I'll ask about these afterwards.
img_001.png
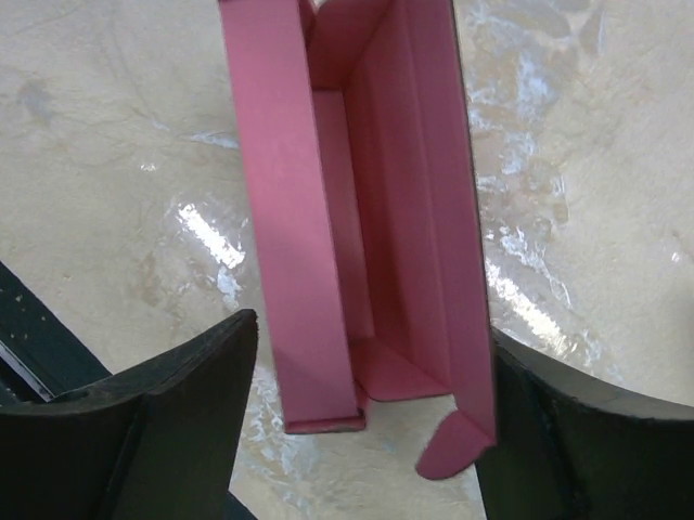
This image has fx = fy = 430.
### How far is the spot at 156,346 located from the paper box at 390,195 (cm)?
13.9 cm

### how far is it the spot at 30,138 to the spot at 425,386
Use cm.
It comes to 22.0 cm.

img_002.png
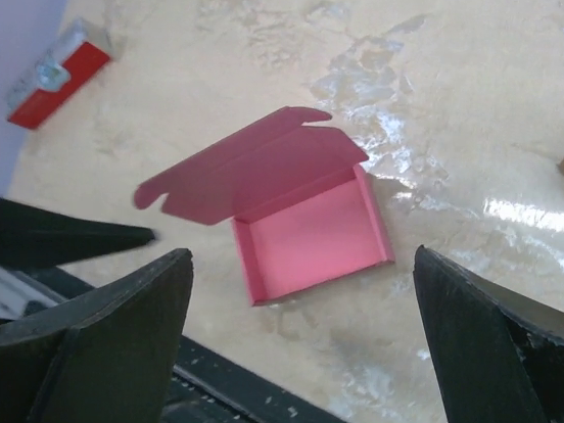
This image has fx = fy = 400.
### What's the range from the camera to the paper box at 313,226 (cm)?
Around 35.3 cm.

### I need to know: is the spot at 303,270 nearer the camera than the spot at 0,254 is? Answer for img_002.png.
No

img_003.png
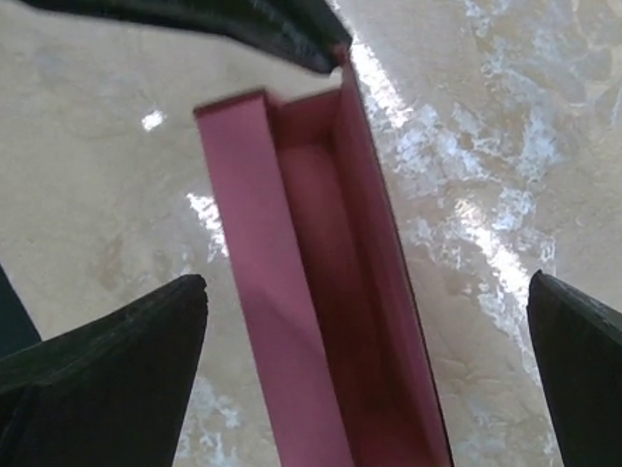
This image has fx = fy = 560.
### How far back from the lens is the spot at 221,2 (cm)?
Around 10.7 cm.

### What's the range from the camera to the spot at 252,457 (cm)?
The spot at 252,457 sits about 25.1 cm away.

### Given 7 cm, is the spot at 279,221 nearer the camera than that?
No

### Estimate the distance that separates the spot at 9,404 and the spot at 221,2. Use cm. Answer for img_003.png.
About 7.7 cm, straight-line.

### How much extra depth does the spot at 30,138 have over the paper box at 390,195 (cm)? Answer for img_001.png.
5.7 cm, approximately.

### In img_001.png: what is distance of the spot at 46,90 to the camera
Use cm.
It's roughly 20.6 cm from the lens.

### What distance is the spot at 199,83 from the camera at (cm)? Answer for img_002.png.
Depth: 45.5 cm.

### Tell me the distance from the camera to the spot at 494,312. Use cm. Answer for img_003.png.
The depth is 23.5 cm.

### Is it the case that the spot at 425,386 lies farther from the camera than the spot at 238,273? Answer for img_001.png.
No

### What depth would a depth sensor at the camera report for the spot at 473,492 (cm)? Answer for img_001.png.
Estimated at 20.2 cm.

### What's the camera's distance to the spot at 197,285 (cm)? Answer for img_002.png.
The camera is 41.2 cm from the spot at 197,285.

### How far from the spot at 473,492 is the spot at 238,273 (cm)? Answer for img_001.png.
Straight line: 15.3 cm.

